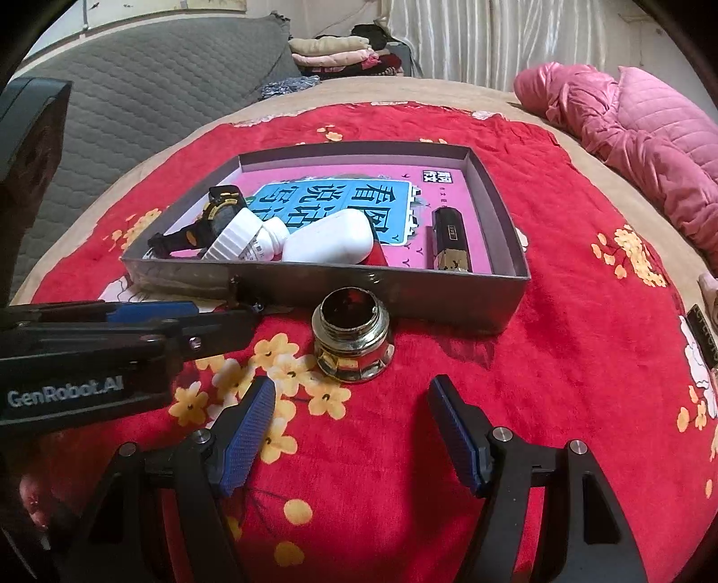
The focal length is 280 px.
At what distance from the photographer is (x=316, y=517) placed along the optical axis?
0.093 metres

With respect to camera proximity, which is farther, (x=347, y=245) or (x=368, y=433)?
(x=347, y=245)

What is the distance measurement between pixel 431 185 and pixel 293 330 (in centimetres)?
20.0

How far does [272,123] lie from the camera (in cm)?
48.7

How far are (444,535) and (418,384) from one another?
7.7 centimetres

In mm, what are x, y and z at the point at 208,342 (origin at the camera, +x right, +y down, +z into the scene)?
(-59, 14, 100)

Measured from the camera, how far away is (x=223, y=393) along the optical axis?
0.136 metres

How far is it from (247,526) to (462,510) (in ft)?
0.312

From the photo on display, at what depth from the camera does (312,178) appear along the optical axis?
28.8cm

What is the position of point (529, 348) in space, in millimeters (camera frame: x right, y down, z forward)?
(102, 24, 137)

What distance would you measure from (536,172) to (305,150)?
1.015ft

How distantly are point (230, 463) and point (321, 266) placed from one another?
9.8cm

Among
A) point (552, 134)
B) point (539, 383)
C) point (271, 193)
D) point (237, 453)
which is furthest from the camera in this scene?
point (552, 134)

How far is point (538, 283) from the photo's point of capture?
159 millimetres

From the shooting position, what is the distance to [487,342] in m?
0.143

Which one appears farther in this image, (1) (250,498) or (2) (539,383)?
(2) (539,383)

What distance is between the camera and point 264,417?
0.101 m

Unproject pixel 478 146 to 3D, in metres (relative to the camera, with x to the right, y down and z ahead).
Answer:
(0.195, -0.253, 0.351)

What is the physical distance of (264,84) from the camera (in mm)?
1027

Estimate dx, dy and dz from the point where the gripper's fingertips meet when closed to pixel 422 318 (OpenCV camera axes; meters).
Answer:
(0.037, -0.030, 0.023)

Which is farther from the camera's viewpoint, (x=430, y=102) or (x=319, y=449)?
(x=430, y=102)

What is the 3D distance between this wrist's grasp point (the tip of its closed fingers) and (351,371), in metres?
0.007

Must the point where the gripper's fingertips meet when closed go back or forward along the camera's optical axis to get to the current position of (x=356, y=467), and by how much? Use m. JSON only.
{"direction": "back", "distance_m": 0.020}

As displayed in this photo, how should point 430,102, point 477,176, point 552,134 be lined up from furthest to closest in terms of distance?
point 430,102
point 552,134
point 477,176

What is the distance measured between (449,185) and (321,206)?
13.2cm

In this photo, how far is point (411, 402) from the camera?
4.98 inches

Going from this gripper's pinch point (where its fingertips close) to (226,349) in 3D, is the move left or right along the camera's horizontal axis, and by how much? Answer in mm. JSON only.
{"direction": "left", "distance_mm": 58}
